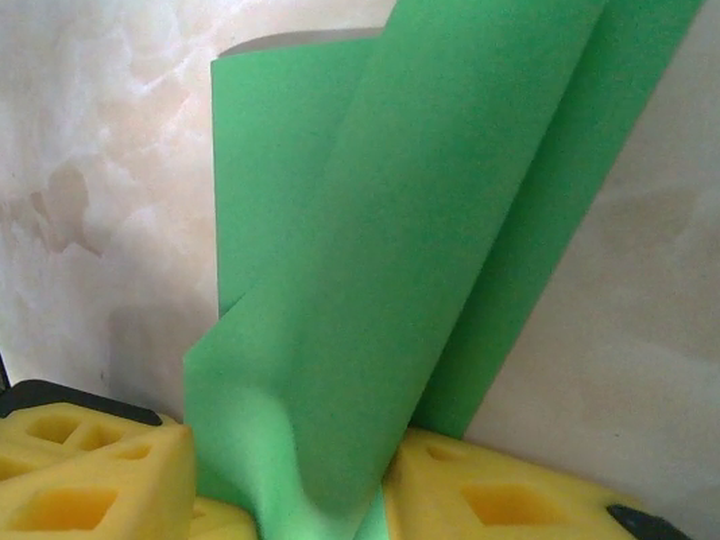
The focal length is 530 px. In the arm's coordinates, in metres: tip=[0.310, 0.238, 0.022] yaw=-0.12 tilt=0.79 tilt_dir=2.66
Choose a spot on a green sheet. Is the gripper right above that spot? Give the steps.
Green sheet: pixel (302, 401)
Where the gripper would land: (297, 449)
Offset right in the picture ≈ 0.001 m
Offset up in the picture ≈ 0.009 m
Picture right, in the arm's axes = (cos(yaw), sin(yaw)) = (cos(-0.12), sin(-0.12)) = (0.993, -0.120)
Picture up, in the arm's axes = (-sin(yaw), cos(yaw)) = (0.120, 0.993)
Move = offset right × picture right + offset up × picture up = 0.001 × (0.993, -0.120) + 0.009 × (0.120, 0.993) = (0.002, 0.009) m
Target = tip + move = (0.310, 0.238) + (0.002, 0.009) = (0.312, 0.247) m
Distance to move = √(0.002² + 0.009²) = 0.009 m
Lined up (within 0.02 m)? 0.009 < 0.02, so yes
